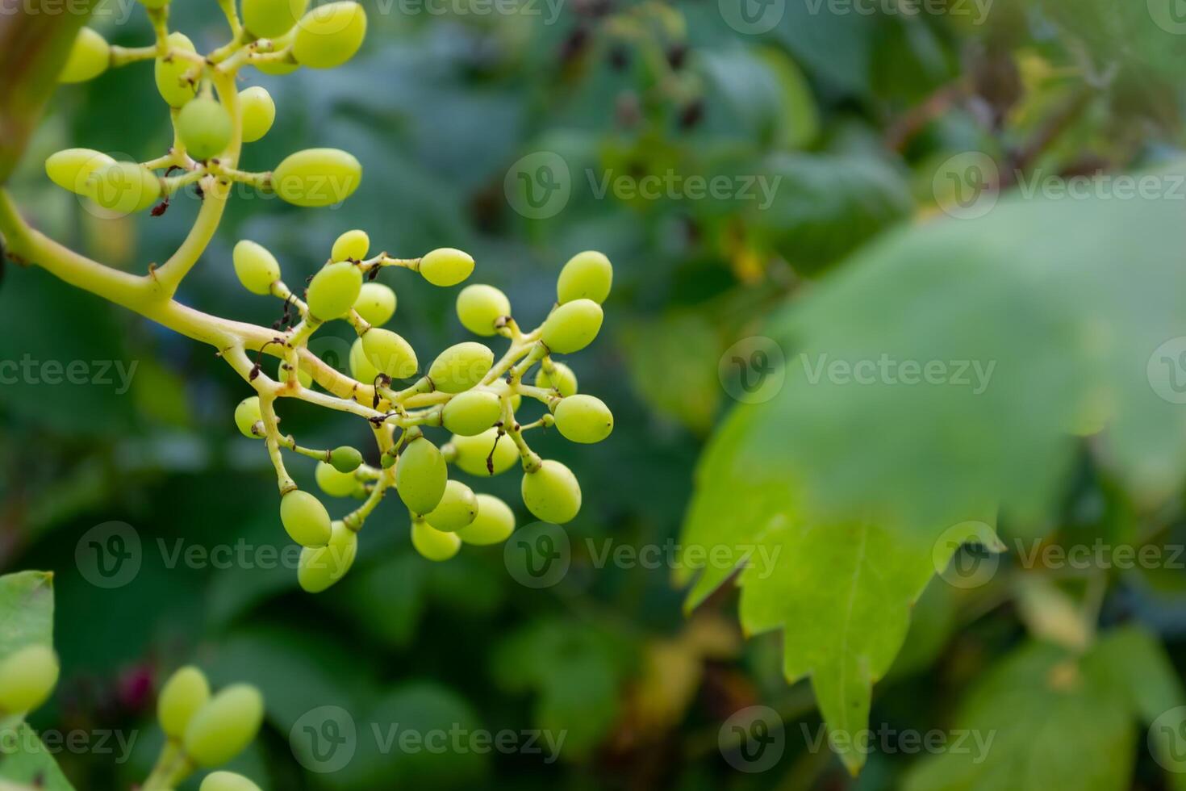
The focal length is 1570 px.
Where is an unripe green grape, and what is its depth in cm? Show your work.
Position in the image: (317, 177)
Edge pixels: (272, 182), (362, 172)
Span in pixels = √((362 - 272)² + (182 - 172)²) = 91 px
Actual span ≈ 1.5 cm
Depth = focal length × actual span / span in pixels = 1570 × 1.5 / 91 = 25.9 cm
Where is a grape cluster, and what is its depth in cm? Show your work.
Position in the image: (424, 401)
Edge pixels: (240, 426), (595, 397)
Span in pixels = √((595 - 240)² + (426 - 397)²) = 356 px
Actual span ≈ 6.0 cm
Depth = focal length × actual span / span in pixels = 1570 × 6.0 / 356 = 26.5 cm
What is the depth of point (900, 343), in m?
0.209
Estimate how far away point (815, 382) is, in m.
0.211
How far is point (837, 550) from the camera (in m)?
0.295
